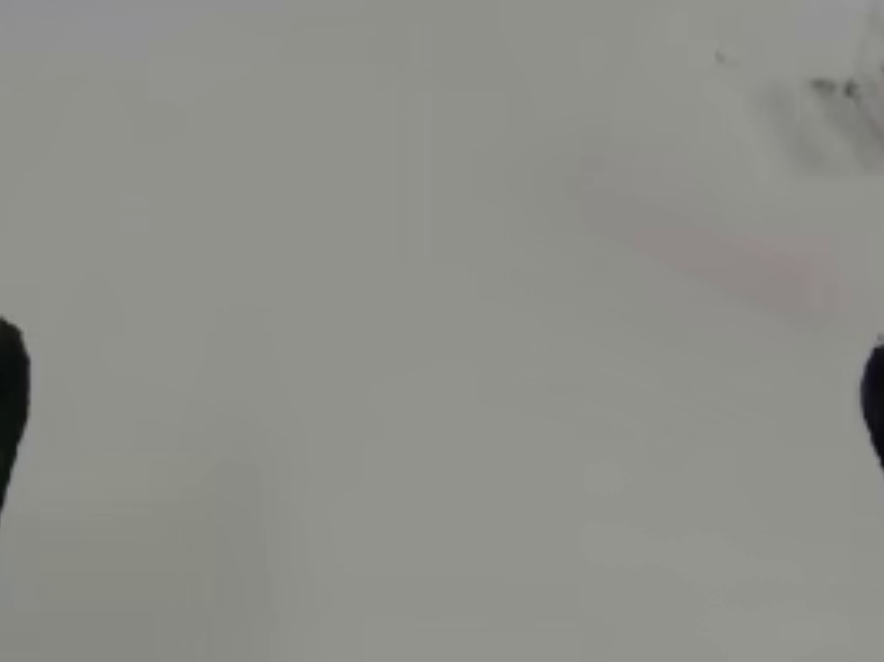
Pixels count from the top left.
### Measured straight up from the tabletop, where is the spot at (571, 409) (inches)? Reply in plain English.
Its height is 0.0 inches.

